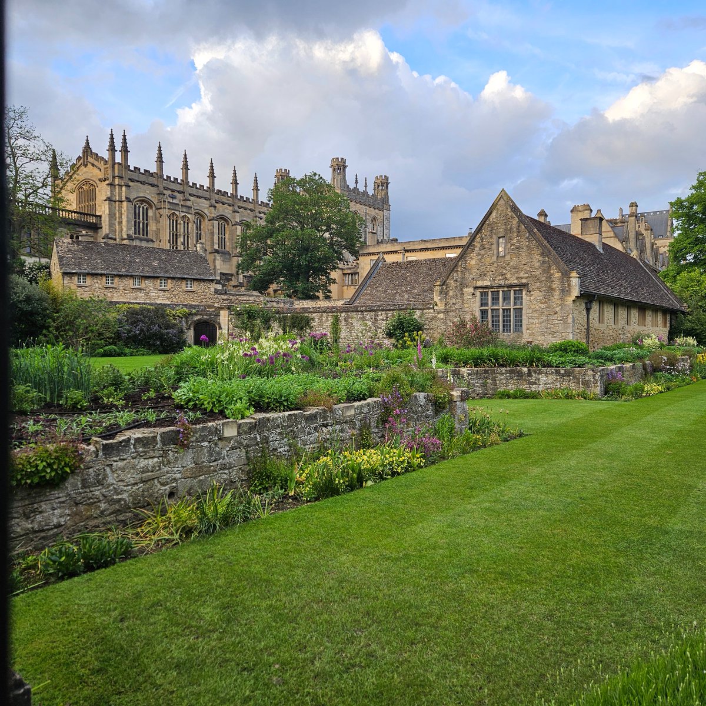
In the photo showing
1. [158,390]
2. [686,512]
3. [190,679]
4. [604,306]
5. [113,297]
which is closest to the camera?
[190,679]

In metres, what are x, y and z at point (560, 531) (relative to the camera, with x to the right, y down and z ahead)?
(2.25, 1.93, 5.93)

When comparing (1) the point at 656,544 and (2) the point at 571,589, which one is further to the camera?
(1) the point at 656,544

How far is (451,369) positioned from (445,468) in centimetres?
857

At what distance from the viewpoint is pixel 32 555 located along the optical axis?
482cm

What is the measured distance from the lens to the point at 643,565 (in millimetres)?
5066

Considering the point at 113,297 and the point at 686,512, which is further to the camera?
the point at 113,297

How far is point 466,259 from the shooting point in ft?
81.4

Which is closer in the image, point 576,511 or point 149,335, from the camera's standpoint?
point 576,511

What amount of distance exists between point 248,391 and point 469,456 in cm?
413

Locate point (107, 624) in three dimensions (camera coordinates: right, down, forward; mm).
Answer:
(-1806, 1997, 4035)

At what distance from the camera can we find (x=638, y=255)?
42750 mm

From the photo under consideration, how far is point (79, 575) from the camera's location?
4.79m

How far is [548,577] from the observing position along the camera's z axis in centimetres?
484

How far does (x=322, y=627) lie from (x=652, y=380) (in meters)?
19.4

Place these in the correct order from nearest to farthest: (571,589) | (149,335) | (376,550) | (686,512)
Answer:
(571,589)
(376,550)
(686,512)
(149,335)

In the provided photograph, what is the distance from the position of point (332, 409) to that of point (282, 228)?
45357 mm

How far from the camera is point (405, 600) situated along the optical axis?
444cm

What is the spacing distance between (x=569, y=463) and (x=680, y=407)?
8.02 m

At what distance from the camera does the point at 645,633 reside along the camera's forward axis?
397 centimetres

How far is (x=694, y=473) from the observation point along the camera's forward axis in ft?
26.9

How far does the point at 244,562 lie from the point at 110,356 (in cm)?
2375

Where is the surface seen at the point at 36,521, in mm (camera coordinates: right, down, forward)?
(-2826, 1504, 4895)
